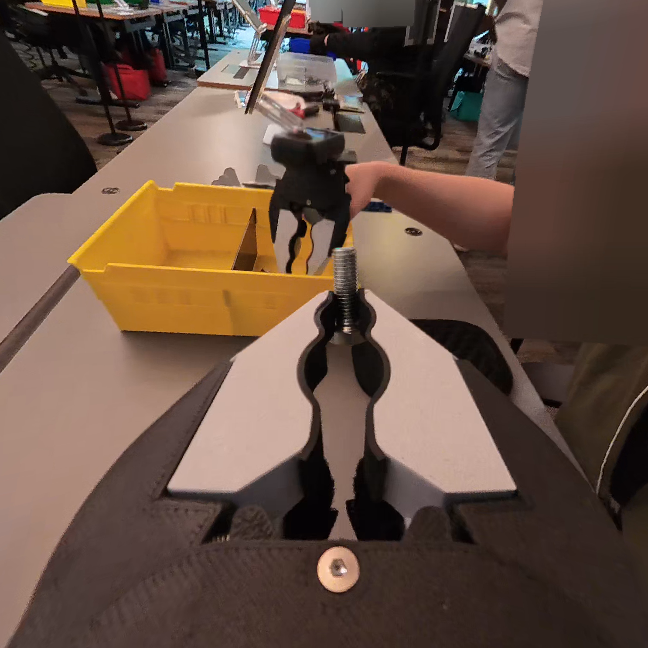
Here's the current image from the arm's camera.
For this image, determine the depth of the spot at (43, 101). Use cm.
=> ~94.5 centimetres
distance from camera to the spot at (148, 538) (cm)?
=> ~6.0 centimetres
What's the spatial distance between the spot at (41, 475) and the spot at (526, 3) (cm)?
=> ~194.0 centimetres
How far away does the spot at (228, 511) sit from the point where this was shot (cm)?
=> ~6.4 centimetres
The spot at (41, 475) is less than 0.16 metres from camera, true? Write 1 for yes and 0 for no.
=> 0
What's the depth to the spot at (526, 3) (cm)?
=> ~128.2 centimetres
